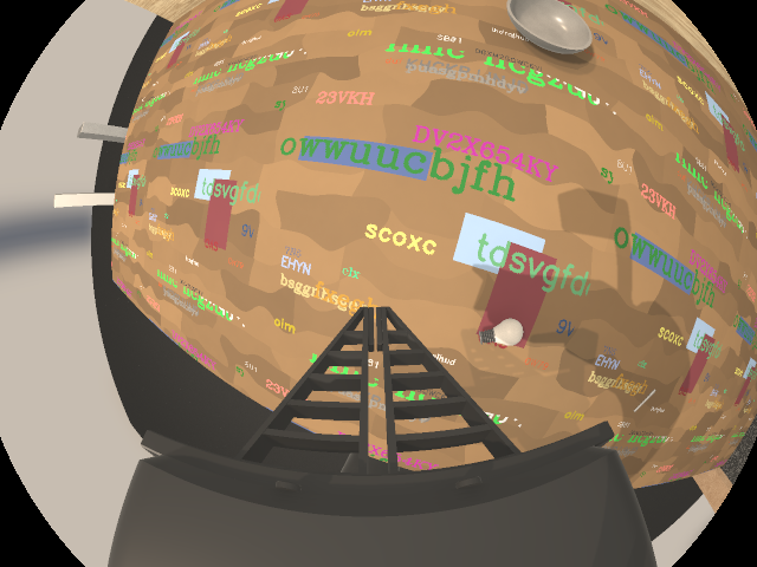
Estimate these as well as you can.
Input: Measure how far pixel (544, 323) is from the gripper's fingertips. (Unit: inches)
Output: 6.6 inches
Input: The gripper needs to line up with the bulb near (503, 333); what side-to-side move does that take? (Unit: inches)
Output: right: 3.9 inches
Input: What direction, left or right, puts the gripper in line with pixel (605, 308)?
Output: right
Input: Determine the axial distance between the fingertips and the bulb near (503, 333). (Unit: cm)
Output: 4.5 centimetres
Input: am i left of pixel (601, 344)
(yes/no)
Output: yes
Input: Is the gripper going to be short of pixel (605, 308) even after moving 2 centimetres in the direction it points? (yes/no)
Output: yes
